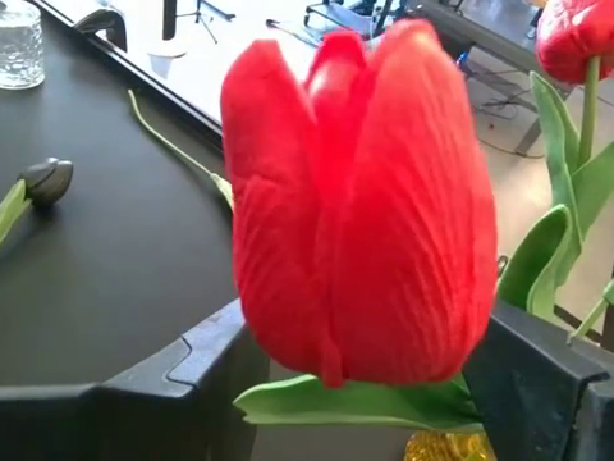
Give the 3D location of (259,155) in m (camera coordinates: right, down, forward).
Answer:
(-0.007, -0.011, 0.064)

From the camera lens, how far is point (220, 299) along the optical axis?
0.354 meters

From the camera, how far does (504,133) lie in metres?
2.843

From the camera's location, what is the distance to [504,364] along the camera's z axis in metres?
0.078

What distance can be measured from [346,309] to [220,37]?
2989 mm

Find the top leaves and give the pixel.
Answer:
[349, 404]

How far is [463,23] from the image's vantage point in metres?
2.510

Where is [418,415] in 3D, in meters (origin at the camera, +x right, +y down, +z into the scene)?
(0.028, 0.046, 0.102)

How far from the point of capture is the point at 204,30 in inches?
107.51

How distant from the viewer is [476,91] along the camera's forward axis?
3.007m

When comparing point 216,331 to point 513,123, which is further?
point 513,123

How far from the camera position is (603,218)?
2437 mm

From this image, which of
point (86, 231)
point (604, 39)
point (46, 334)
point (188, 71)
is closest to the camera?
point (604, 39)

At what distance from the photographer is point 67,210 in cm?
37.8

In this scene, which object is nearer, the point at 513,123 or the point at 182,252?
the point at 182,252

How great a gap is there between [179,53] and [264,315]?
2.669 metres

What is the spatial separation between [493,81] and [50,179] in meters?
3.126

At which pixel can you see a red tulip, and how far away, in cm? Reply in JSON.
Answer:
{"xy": [356, 206], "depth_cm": 6.2}

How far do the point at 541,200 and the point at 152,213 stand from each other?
2.486m
